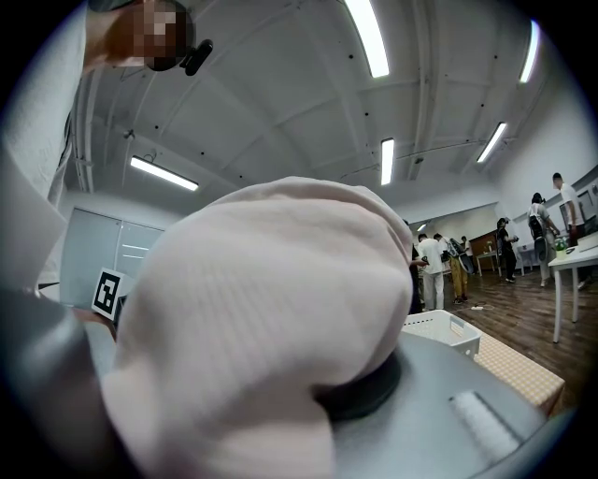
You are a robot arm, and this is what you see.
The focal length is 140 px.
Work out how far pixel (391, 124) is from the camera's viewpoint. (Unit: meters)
1.892 meters
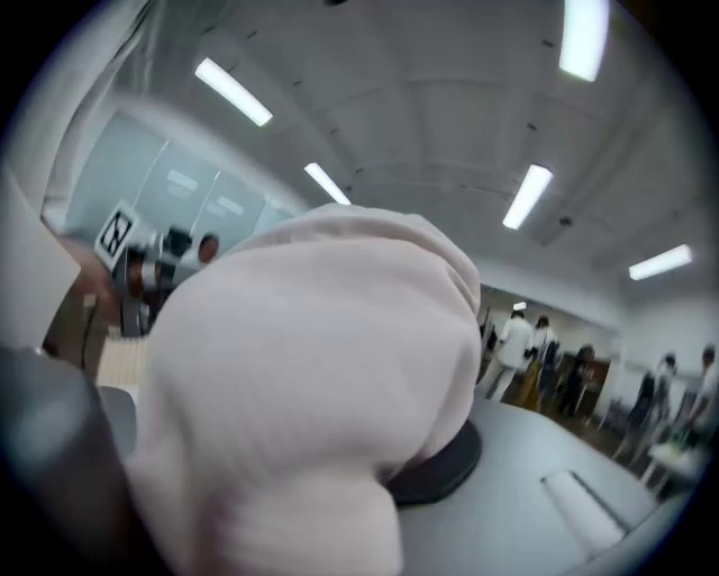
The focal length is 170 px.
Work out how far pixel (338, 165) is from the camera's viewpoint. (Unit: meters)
3.089 meters
